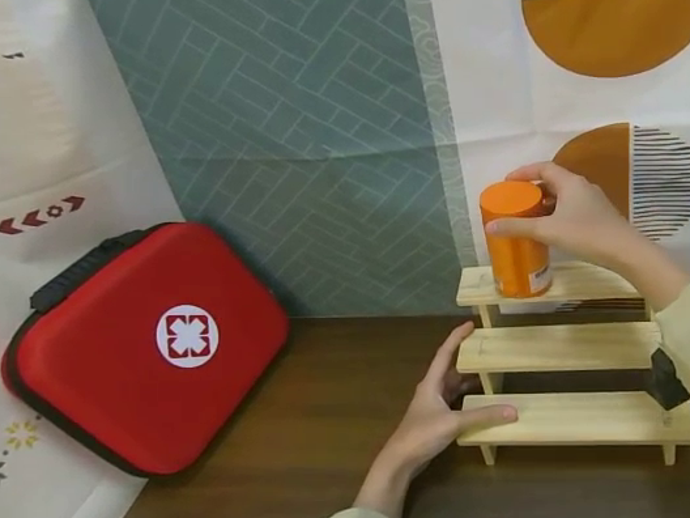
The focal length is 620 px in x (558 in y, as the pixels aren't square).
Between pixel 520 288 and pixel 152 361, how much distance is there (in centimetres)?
34.5

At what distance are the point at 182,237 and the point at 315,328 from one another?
20.4 centimetres

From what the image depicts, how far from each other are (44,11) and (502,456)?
54.6cm

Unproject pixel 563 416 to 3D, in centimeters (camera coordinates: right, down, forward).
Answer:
(18.3, 14.8, 49.5)

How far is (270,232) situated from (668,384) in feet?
1.48

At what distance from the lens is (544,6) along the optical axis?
468 mm

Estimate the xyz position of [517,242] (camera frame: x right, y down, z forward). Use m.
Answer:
(0.137, -0.015, 0.479)

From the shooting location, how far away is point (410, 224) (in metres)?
0.62

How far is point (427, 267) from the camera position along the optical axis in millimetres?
663

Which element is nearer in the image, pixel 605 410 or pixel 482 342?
pixel 605 410

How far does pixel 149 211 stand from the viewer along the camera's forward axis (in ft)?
2.24

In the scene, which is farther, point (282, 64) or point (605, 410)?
point (282, 64)

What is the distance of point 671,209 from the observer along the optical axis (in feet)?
1.82

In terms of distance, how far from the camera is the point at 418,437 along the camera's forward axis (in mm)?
506

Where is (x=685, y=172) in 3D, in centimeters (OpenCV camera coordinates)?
(31.0, -8.9, 52.1)

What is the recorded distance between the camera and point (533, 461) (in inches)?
20.39

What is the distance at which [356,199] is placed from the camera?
0.62 m

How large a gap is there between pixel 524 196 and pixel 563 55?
138 mm

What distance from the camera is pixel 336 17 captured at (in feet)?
1.63

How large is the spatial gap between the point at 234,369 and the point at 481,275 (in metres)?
0.28
